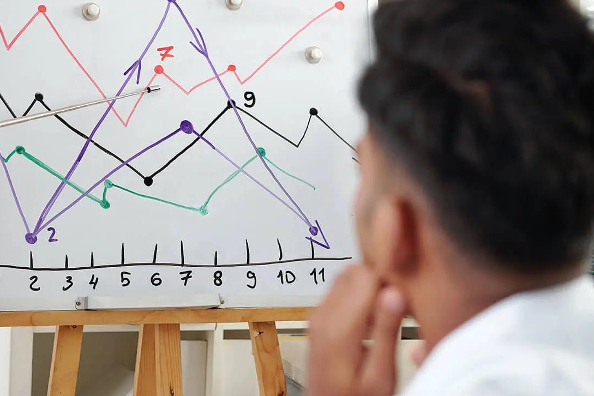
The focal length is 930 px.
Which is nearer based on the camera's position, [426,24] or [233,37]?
[426,24]

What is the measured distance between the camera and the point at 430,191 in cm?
58

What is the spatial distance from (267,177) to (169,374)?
362 millimetres

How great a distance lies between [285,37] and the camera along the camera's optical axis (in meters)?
1.61

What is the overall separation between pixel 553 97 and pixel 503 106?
31 millimetres

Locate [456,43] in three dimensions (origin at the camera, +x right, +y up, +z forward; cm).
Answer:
(9, 9, 55)

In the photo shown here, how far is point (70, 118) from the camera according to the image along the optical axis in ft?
4.87

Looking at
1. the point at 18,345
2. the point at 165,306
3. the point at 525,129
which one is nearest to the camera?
the point at 525,129

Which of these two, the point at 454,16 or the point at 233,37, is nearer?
the point at 454,16

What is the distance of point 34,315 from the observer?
1429 mm

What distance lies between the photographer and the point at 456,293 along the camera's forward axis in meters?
0.61

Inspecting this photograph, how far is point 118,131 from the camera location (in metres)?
1.51

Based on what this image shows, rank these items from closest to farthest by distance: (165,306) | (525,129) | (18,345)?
1. (525,129)
2. (165,306)
3. (18,345)

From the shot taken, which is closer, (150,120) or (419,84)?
(419,84)

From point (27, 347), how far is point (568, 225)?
4.95ft

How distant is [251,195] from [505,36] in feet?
3.35

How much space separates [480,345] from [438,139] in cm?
12

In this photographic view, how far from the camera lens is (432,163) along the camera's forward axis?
567mm

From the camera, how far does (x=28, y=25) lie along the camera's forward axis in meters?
1.48

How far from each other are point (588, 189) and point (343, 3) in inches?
44.2

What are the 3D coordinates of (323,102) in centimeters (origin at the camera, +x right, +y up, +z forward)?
(5, 16, 162)

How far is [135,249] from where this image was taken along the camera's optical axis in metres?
1.48

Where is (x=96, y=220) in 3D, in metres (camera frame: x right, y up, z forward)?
(-0.32, -0.04, 1.48)
